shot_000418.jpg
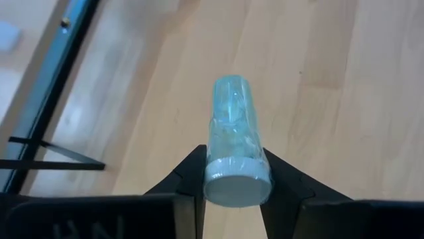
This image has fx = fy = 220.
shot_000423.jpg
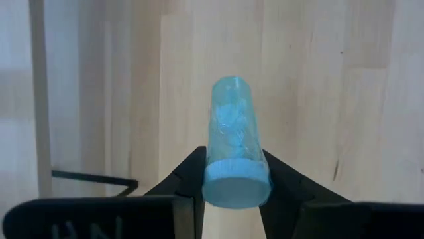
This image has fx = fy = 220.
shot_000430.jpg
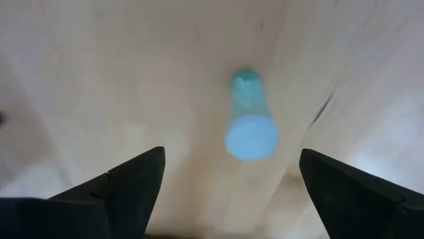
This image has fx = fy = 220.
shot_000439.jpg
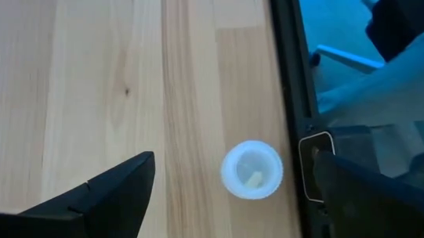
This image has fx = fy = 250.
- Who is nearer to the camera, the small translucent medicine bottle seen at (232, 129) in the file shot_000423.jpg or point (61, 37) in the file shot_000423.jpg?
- the small translucent medicine bottle seen at (232, 129) in the file shot_000423.jpg
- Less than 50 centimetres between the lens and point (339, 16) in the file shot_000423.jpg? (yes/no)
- yes
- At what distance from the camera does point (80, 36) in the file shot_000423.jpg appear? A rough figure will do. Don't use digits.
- thirty-three centimetres
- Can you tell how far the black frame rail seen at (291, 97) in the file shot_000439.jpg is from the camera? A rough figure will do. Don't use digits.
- twenty-one centimetres
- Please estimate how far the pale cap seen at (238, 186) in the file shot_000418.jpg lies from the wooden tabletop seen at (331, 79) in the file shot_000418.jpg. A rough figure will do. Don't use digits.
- twenty-three centimetres
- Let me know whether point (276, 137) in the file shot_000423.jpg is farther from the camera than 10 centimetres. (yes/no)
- yes
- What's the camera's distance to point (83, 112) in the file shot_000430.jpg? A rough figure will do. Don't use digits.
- eighteen centimetres
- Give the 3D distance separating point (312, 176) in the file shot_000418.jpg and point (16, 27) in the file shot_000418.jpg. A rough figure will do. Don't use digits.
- forty-one centimetres
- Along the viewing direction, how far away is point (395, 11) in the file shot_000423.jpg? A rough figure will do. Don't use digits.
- twenty-three centimetres
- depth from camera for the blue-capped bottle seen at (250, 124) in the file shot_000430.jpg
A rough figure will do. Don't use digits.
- ten centimetres
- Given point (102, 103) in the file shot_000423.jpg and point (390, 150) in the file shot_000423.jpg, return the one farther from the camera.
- point (102, 103) in the file shot_000423.jpg
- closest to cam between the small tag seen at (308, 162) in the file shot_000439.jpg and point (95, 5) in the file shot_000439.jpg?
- the small tag seen at (308, 162) in the file shot_000439.jpg
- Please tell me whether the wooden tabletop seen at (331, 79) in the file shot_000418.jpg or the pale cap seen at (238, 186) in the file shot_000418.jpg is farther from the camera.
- the wooden tabletop
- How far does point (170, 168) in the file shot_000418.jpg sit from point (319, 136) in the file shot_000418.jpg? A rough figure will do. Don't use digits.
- twenty centimetres
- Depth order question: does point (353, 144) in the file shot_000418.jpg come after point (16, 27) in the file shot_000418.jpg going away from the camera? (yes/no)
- no
